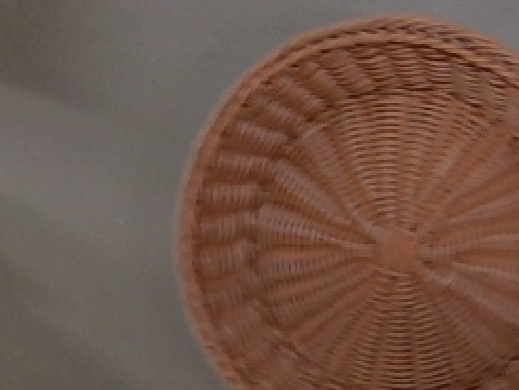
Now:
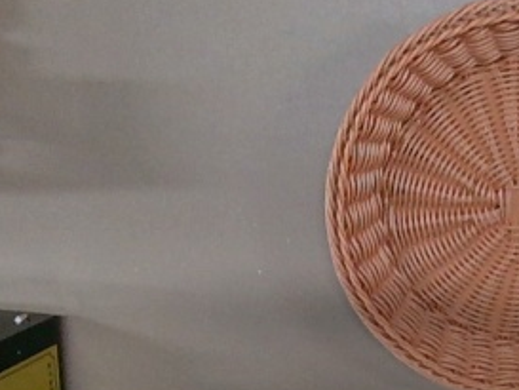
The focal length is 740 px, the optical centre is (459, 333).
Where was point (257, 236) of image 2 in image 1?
[129, 183]
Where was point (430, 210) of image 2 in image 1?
[306, 220]
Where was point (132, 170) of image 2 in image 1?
[29, 69]
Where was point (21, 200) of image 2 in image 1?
out of view
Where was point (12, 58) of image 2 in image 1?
out of view
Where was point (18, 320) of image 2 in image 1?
out of view
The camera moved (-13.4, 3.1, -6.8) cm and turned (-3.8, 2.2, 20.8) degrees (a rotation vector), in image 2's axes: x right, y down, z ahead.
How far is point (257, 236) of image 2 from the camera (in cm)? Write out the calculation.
Same point in image 1: (129, 183)
Lens distortion: small
With the camera's turn undone = (129, 183) rotated by (3.8, -2.2, -20.8) degrees = (49, 266)
Shift in x = 49 - 257 = -208 px
Pixels from centre = 49 - 459 = -410 px
Depth = (focal length * move right - pixels from centre * move ahead) / shift = (740 * (-13.4) - (-410) * (-6.8)) / (-208) = (-9916 - 2788) / (-208) = -12704 / (-208) = 61.1 cm
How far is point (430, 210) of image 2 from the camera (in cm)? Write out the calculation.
Same point in image 1: (306, 220)
Lens distortion: small
With the camera's turn undone = (306, 220) rotated by (3.8, -2.2, -20.8) degrees = (235, 237)
Shift in x = 235 - 430 = -195 px
Pixels from centre = 235 - 459 = -224 px
Depth = (focal length * move right - pixels from centre * move ahead) / shift = (740 * (-13.4) - (-224) * (-6.8)) / (-195) = (-9916 - 1523.2) / (-195) = -11439.2 / (-195) = 58.7 cm
